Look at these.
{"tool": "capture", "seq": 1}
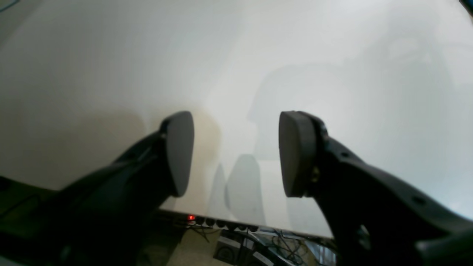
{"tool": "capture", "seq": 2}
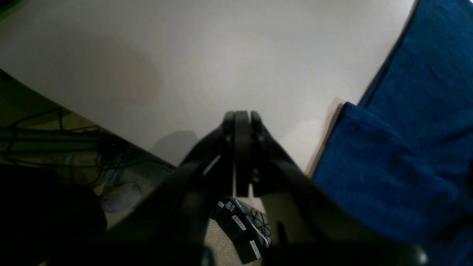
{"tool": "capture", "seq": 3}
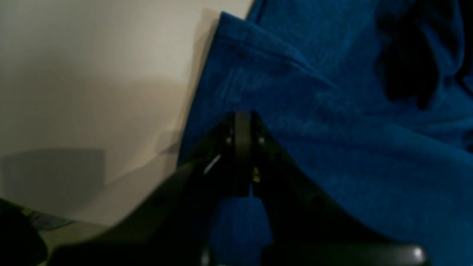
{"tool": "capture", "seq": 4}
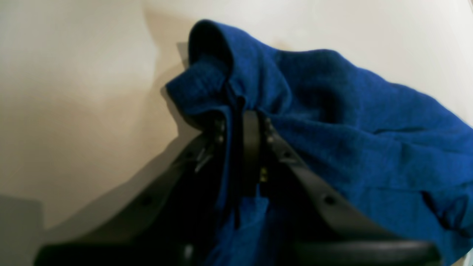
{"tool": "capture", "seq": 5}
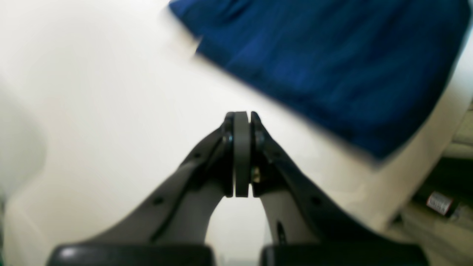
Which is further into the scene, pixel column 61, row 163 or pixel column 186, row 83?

pixel column 61, row 163

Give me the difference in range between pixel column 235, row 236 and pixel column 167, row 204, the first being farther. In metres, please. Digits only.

0.131

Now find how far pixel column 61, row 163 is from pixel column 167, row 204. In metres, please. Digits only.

0.286

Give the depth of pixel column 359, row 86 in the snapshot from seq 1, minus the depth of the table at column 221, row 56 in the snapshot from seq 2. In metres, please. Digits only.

-0.030

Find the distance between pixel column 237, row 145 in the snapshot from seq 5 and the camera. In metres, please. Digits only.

0.095

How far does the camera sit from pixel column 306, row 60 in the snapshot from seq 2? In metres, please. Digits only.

0.188

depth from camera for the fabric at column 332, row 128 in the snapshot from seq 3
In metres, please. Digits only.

0.141

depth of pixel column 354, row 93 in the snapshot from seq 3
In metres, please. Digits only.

0.149

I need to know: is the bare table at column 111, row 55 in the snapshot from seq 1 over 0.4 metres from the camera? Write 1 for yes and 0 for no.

0

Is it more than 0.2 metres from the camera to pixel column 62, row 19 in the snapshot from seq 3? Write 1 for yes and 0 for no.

0

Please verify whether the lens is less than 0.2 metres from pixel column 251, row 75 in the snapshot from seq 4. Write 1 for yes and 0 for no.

1

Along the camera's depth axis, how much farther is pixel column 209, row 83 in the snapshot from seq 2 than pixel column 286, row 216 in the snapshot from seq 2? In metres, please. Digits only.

0.114

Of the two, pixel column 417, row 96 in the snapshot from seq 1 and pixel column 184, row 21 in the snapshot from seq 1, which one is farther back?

pixel column 184, row 21 in the snapshot from seq 1

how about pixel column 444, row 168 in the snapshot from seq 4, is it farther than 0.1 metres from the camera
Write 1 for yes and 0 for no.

1

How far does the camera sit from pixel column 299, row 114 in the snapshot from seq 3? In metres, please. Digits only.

0.137

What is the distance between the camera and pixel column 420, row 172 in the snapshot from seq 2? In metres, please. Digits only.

0.183

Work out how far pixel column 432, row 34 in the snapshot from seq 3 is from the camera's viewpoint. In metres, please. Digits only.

0.139

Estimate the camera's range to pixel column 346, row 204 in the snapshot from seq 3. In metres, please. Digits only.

0.150

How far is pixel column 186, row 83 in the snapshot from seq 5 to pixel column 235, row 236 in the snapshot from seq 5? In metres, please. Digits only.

0.161

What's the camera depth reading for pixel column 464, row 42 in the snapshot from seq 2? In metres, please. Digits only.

0.193

